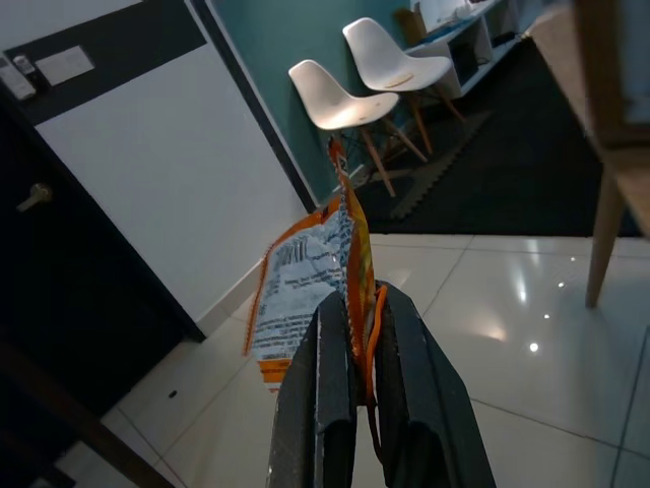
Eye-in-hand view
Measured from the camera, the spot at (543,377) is 35.0 in away.
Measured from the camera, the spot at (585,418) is 31.8 in away.
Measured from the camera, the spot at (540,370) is 35.6 in away.
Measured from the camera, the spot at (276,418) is 2.8 in away.
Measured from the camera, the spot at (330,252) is 5.2 in away.
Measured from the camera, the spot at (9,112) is 45.7 in away.
